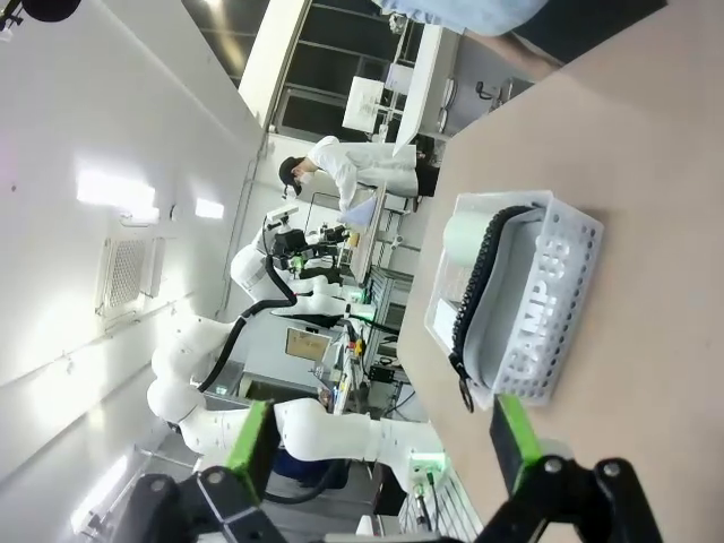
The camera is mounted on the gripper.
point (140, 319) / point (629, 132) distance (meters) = 3.59
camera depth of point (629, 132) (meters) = 0.32
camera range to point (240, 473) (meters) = 0.10
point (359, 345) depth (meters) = 2.48
